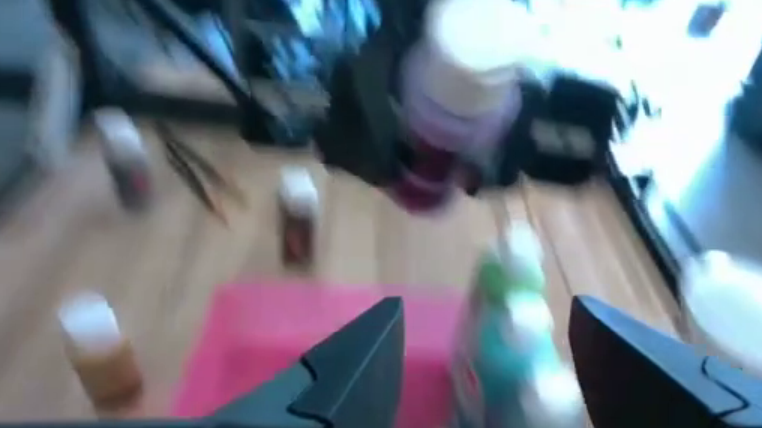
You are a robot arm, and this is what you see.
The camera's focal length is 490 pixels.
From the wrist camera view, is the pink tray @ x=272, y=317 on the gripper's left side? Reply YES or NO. YES
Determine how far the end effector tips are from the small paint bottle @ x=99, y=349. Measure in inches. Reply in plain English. The distance separating the small paint bottle @ x=99, y=349 from the fingertips is 12 inches.
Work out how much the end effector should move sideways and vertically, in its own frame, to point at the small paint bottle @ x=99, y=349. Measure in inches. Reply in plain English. The sideways and vertical offset from the gripper's axis to the small paint bottle @ x=99, y=349 is 9 inches to the left and 5 inches down.
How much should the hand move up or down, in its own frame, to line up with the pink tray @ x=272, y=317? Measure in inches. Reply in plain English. For the arm to point straight at the pink tray @ x=272, y=317, its up/down shift in the gripper's frame is 6 inches down.
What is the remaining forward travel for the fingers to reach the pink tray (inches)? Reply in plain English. Counting only the direction the gripper points, the pink tray is ahead of the jaw tips by 10 inches.
